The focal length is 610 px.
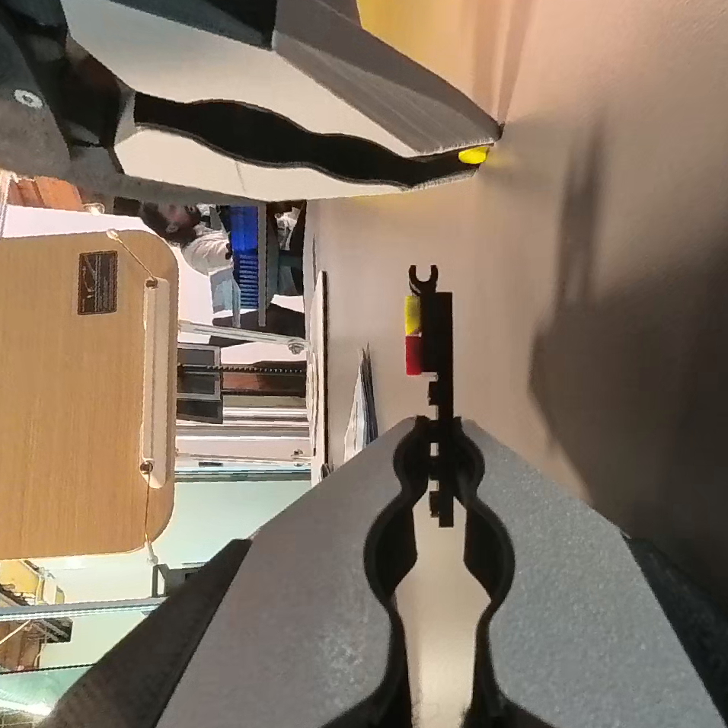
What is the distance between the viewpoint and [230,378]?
2.908 metres

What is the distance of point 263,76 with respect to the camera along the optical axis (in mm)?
160

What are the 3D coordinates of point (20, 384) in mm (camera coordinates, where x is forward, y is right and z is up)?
(677, -338, -32)

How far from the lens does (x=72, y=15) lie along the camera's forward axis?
0.154 metres

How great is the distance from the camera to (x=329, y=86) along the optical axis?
0.527ft

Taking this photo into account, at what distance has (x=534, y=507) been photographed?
97mm

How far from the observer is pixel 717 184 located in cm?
9.1

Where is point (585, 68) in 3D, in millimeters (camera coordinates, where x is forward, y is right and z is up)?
(135, 46, 58)

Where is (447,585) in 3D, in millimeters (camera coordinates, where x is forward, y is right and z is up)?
(204, 30, -79)

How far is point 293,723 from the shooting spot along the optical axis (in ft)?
0.207

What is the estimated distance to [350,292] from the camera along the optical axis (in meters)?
0.479

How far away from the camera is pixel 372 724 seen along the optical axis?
0.063 meters
